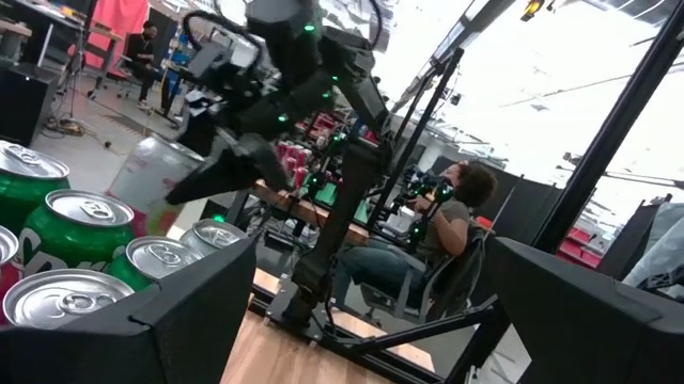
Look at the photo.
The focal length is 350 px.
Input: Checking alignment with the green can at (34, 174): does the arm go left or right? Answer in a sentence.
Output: To grasp the green can at (34, 174), the jaws have to slide left.
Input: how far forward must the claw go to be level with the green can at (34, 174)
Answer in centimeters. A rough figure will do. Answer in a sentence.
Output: Moving straight along its axis, the tool tip reaches the level of the green can at (34, 174) after 15 cm.
